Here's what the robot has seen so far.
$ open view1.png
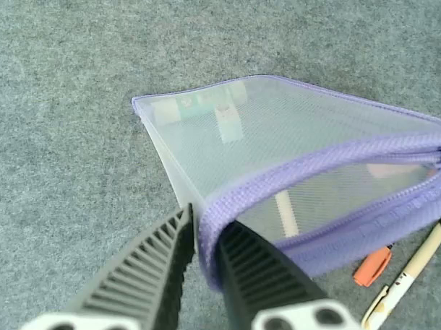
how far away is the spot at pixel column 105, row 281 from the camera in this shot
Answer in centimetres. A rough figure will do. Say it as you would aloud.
nine centimetres
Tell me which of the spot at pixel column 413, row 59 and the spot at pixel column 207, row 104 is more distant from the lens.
the spot at pixel column 413, row 59
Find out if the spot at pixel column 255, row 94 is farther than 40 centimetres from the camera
no
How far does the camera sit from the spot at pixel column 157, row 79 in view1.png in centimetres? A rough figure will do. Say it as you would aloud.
thirty centimetres
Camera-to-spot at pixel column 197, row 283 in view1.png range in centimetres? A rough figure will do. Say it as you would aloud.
twenty-eight centimetres
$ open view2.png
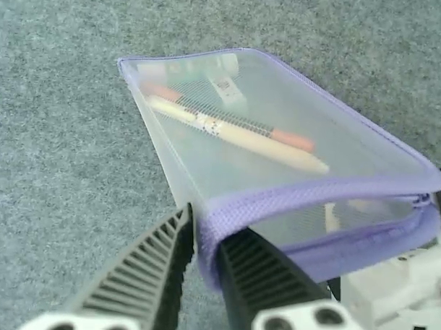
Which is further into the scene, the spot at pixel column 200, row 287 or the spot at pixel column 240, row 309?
the spot at pixel column 200, row 287
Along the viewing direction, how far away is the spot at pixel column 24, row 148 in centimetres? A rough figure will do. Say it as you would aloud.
twenty-eight centimetres
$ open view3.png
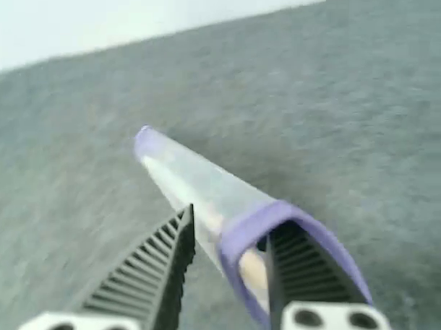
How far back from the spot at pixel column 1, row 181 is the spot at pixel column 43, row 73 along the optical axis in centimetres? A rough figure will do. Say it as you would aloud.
six centimetres
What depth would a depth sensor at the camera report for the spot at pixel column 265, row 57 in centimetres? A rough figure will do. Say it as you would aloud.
forty-two centimetres
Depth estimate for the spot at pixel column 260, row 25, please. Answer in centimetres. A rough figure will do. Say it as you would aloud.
forty-four centimetres
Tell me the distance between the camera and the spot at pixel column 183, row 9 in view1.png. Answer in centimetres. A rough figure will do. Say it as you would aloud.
thirty-one centimetres
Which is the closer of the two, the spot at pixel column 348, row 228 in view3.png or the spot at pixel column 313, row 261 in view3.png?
the spot at pixel column 313, row 261 in view3.png
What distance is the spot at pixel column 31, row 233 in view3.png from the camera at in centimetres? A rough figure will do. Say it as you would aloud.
thirty-three centimetres
